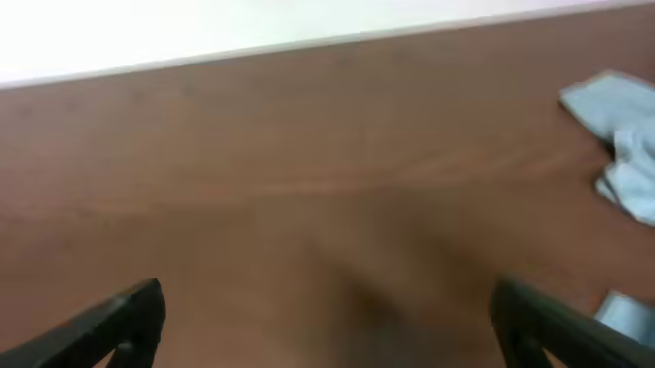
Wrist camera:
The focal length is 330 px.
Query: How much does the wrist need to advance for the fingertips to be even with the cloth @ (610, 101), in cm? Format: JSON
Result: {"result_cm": 28.9}
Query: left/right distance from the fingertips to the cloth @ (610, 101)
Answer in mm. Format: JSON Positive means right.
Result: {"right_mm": 306}
